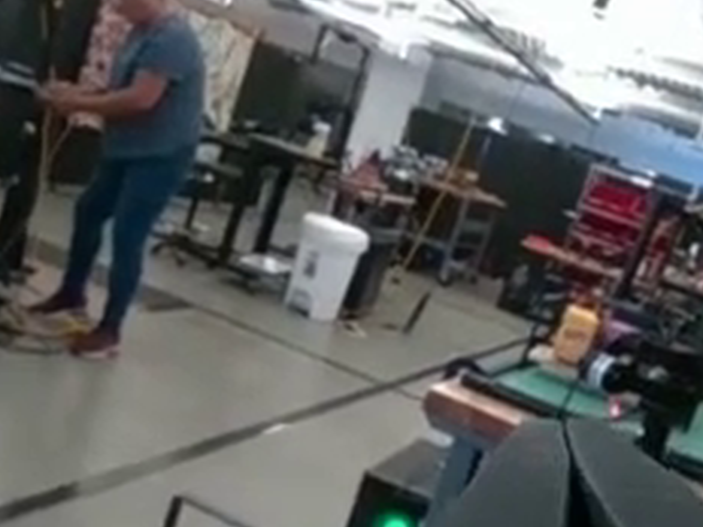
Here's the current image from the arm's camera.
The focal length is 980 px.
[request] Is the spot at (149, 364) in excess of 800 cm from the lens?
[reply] no
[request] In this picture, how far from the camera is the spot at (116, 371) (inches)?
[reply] 165.5 in
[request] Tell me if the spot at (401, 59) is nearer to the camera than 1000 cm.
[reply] yes
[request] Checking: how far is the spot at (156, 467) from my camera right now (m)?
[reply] 3.294 m
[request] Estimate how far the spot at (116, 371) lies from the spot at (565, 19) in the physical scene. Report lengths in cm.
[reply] 296.2 cm
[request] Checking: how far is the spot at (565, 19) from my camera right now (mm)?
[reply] 5268 mm
